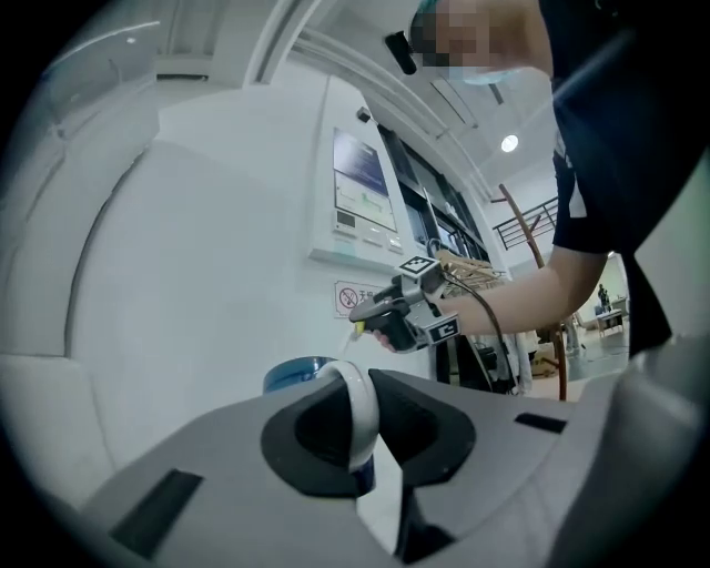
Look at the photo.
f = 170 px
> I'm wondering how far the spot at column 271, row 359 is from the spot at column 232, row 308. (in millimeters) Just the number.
142
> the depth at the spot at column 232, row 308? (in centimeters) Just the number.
31.7
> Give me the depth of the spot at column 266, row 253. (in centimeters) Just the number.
40.2
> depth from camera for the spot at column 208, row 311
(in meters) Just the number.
0.284
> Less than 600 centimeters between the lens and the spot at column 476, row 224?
Yes
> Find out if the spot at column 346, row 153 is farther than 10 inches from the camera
Yes
